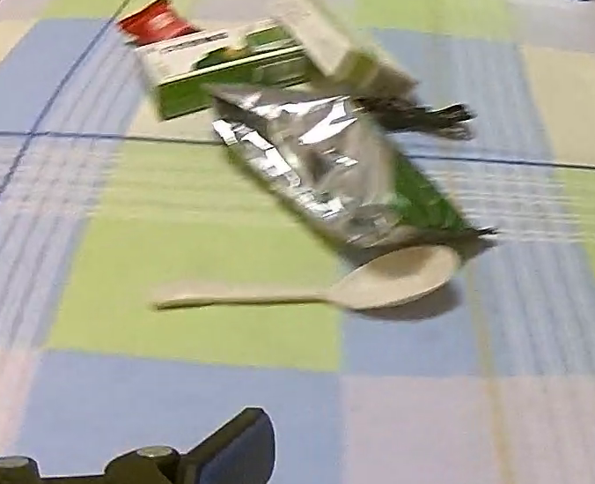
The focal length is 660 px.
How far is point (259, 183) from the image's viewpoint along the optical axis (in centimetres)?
38.8

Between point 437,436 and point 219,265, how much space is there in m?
0.142

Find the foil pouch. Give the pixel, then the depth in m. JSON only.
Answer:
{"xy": [331, 163], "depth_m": 0.357}

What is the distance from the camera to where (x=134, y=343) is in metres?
0.305

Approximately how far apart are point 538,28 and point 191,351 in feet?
1.457

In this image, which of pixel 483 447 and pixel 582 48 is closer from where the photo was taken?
pixel 483 447

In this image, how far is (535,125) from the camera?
440 mm

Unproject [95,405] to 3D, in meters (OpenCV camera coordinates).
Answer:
(-0.094, 0.072, 0.280)

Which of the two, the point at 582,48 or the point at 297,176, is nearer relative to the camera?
the point at 297,176

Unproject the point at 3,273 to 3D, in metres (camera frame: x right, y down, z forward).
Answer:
(-0.164, 0.016, 0.334)

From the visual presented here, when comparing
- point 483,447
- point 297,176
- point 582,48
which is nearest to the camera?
point 483,447

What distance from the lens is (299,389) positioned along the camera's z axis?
0.288 metres

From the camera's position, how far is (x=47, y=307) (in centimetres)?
32.0

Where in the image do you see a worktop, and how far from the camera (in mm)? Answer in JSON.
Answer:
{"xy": [120, 405], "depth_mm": 281}

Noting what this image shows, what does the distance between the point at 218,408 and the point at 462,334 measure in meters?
0.123

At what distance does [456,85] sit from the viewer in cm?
47.3

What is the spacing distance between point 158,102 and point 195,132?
0.113 ft

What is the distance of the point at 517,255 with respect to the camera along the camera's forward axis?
0.348 metres

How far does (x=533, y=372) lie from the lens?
0.292 metres
